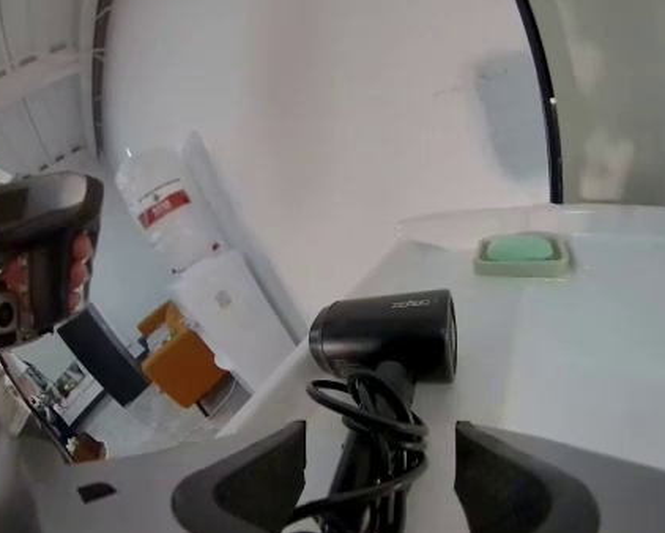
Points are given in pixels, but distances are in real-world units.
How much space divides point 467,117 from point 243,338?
0.983 meters

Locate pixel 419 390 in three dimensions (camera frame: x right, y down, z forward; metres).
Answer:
(0.077, 0.112, 0.187)

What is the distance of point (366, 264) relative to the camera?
0.580 metres

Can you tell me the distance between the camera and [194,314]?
0.821 m

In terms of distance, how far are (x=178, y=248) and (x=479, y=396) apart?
3.244 feet

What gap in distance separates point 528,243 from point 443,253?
0.441 feet

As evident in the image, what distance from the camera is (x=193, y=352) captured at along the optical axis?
1.231 m

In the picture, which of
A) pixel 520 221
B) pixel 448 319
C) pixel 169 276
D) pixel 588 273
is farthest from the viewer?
pixel 169 276

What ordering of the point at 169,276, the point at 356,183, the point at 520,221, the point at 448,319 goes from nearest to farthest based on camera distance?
the point at 448,319, the point at 520,221, the point at 356,183, the point at 169,276

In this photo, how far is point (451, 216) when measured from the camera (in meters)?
0.374

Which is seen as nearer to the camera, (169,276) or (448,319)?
(448,319)

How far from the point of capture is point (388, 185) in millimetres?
440

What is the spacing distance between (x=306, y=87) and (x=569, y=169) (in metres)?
0.530

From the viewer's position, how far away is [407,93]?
0.333 meters

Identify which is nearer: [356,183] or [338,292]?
[356,183]

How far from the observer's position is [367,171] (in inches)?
17.88

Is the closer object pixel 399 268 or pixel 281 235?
pixel 399 268

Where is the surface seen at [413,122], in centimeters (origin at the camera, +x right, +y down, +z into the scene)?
(12.2, -24.0, 35.1)

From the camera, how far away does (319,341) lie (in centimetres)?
18.8

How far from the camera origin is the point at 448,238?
0.368 metres

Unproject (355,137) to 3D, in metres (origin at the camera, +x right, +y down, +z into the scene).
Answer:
(0.036, -0.246, 0.435)

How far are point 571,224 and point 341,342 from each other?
35.3cm

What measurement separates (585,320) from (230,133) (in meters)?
0.873
